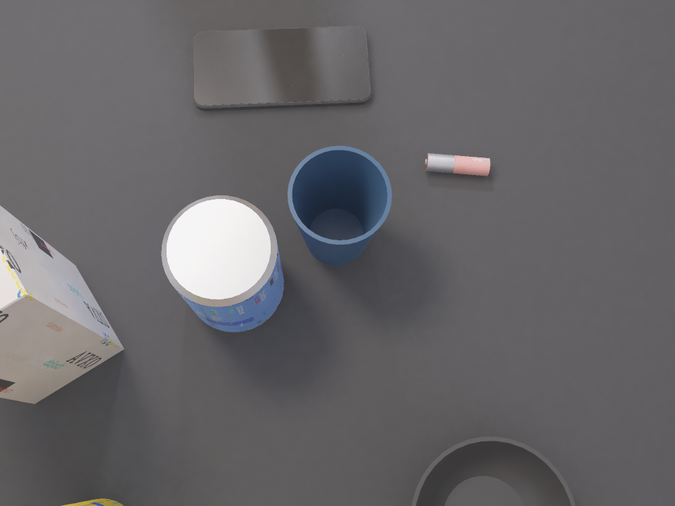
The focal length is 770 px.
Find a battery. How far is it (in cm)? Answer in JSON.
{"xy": [457, 164], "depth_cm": 61.1}
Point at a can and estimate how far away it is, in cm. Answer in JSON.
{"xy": [224, 262], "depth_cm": 48.7}
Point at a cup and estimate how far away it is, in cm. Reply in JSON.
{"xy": [339, 202], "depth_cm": 59.9}
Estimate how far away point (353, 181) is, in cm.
55.9
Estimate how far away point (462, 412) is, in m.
0.57
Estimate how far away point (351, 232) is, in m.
0.60
